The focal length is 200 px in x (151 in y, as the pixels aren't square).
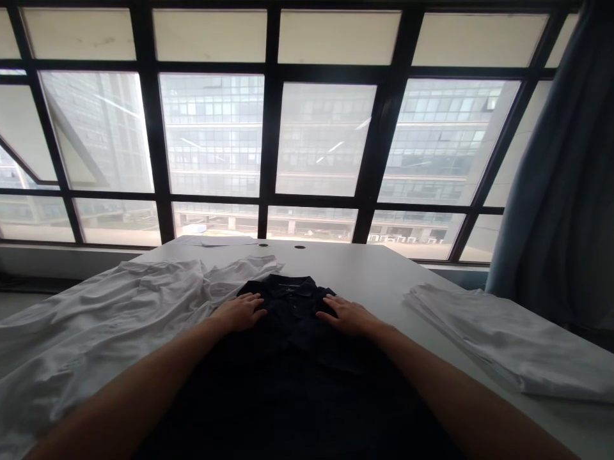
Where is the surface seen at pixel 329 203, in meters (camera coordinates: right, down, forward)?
(0.164, -0.273, 1.662)

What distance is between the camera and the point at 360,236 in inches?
73.81

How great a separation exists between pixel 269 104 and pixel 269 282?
1579 millimetres

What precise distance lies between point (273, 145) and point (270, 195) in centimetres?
46.5

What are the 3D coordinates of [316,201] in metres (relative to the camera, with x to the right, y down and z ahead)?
(0.063, -0.297, 1.630)

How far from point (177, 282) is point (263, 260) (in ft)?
1.07

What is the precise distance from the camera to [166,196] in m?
1.48

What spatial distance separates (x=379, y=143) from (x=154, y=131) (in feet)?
5.27

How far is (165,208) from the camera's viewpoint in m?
1.55

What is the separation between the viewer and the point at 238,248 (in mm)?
1041

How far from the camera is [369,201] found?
1.74 meters

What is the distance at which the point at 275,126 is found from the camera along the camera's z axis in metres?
1.44

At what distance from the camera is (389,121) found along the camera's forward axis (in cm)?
159.2

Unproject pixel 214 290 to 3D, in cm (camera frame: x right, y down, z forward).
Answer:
(-25.5, 22.3, 52.3)

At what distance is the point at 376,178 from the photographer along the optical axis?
172.3 cm

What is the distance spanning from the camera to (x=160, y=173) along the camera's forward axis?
1394 millimetres

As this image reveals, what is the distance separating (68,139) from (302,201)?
2124 millimetres
